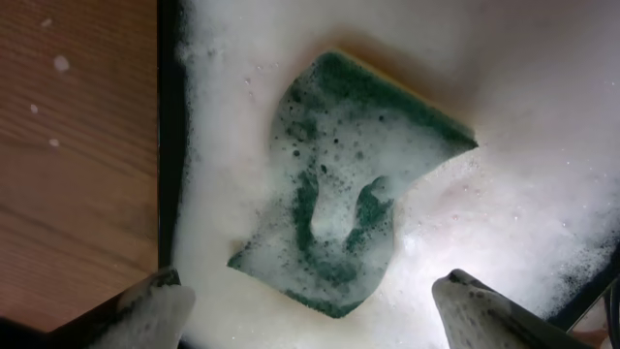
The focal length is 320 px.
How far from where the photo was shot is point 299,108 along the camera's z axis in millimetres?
129

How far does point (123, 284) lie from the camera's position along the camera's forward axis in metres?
0.236

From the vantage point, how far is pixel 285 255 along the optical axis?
16.0cm

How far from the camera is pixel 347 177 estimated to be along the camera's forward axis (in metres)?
0.136

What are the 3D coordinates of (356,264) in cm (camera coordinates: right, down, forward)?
(2.2, 4.4, 15.6)

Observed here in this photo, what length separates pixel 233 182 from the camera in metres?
0.161

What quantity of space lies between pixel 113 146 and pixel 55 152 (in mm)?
44

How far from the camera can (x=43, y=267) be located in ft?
0.798

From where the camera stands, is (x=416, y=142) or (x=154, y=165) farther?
(x=154, y=165)

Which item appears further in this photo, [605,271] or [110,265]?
[110,265]

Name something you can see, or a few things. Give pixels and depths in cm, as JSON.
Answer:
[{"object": "sponge", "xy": [350, 184], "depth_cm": 13.8}]

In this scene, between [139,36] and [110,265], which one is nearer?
[139,36]

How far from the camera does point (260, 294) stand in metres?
0.191

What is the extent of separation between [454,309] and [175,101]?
151mm

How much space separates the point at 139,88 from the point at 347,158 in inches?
4.60

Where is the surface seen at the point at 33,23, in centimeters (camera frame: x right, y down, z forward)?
(-14.3, -7.8, 16.0)

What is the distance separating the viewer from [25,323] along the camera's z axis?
0.283 m

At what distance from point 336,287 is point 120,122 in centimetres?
14.9
